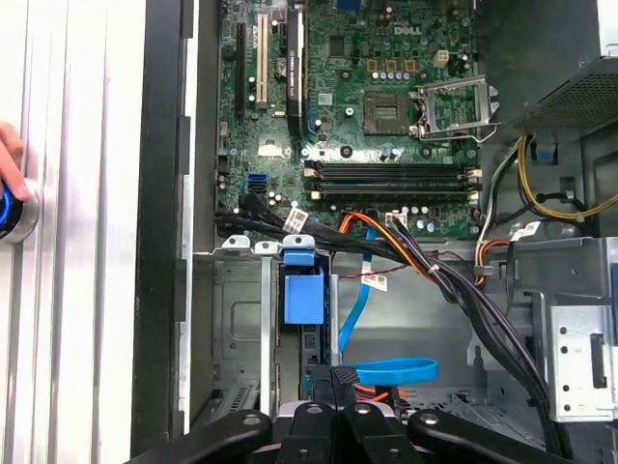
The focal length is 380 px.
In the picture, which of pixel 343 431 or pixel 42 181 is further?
pixel 42 181

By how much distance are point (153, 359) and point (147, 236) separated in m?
0.061

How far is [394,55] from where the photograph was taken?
0.366 meters

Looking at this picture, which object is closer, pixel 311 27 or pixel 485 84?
pixel 485 84

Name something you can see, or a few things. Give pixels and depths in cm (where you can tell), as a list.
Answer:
- disk (301,295): 20.7 cm
- blue data cable (396,369)
- blue-ringed button (12,207)

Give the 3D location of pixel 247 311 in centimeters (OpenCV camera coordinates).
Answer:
(-5.5, 7.0, 35.8)

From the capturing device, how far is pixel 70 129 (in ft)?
1.236

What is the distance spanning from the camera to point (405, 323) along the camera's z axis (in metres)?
0.363

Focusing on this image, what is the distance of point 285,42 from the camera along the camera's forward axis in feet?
1.186

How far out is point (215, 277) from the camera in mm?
360

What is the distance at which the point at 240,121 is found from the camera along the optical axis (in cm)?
35.9

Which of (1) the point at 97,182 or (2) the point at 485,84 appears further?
(1) the point at 97,182

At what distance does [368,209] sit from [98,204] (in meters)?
0.259

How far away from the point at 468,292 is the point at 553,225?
10.5 cm

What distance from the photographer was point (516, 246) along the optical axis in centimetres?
28.6

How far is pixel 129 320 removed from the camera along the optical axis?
361 millimetres

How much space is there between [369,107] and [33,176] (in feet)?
1.094

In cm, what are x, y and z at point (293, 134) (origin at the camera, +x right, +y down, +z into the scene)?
(-1.2, -8.8, 33.4)
